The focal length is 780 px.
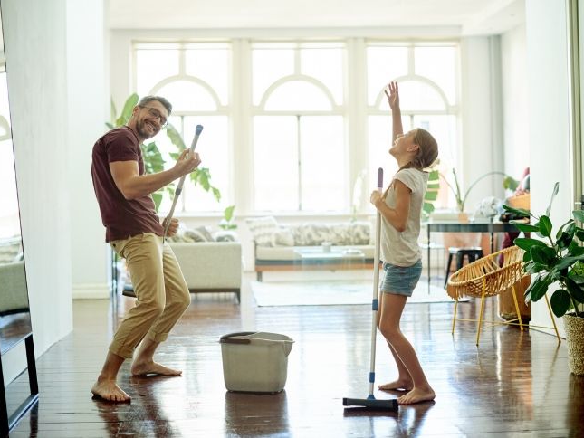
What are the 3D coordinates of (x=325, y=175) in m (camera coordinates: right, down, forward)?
(0.54, -0.70, 12.55)

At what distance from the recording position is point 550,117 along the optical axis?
18.0 feet

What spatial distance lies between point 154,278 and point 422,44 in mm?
9686

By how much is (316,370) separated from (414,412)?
3.33 feet

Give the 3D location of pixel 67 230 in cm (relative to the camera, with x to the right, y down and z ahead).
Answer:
(-169, 9, 588)

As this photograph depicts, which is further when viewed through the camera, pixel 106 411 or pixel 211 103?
pixel 211 103

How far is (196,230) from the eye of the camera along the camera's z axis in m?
8.26

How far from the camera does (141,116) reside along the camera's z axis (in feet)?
12.5

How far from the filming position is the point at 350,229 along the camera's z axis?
35.5 feet

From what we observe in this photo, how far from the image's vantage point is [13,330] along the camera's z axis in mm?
3464

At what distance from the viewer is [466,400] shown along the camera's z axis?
364 centimetres

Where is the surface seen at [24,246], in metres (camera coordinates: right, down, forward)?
(-1.52, 0.16, 4.43)

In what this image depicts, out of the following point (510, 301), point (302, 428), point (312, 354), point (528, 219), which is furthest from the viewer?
point (528, 219)

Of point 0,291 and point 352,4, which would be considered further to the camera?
point 352,4

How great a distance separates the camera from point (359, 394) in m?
3.80

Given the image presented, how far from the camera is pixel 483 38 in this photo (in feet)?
40.6

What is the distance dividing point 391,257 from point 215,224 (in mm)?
8705

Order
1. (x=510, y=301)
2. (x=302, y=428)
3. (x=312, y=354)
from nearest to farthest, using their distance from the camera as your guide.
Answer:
(x=302, y=428), (x=312, y=354), (x=510, y=301)

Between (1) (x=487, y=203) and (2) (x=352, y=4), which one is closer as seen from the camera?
(1) (x=487, y=203)

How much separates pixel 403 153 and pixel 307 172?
29.4 feet

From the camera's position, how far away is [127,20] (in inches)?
450

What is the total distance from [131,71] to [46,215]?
24.3 feet

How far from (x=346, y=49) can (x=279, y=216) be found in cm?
284
